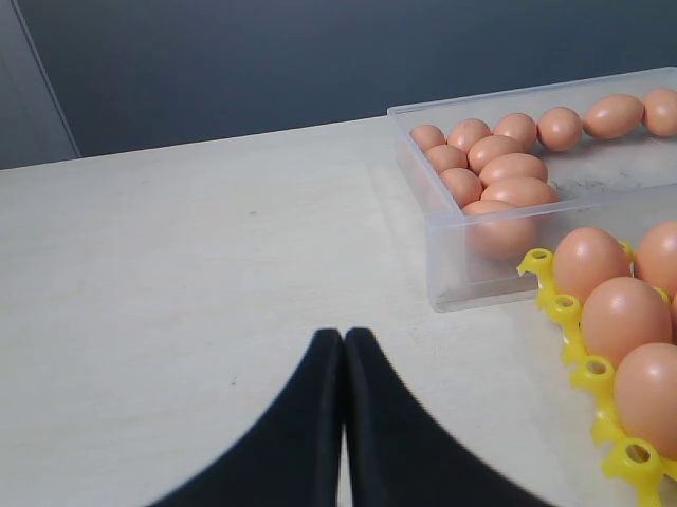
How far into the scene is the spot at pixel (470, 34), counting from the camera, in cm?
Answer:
roughly 98.9 centimeters
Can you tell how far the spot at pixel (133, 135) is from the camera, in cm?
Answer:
roughly 103.6 centimeters
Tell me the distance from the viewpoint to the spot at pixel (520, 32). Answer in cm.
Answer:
roughly 100.1 centimeters
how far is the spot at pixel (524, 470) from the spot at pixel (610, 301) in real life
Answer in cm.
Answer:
roughly 9.6 centimeters
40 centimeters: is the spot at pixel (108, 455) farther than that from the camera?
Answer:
no
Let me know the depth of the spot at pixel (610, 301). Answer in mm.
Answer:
roughly 269 millimeters
